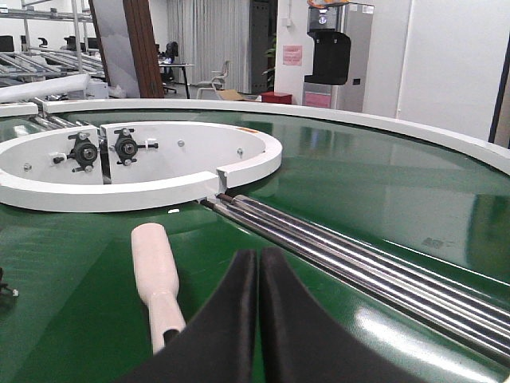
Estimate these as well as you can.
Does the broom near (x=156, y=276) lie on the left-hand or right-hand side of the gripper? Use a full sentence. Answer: Aligning the TCP with the broom near (x=156, y=276) requires a shift to the left.
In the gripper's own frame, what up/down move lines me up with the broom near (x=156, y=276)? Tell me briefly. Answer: Shift 13.9cm down.
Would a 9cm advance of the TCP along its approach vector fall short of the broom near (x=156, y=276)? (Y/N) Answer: Y.
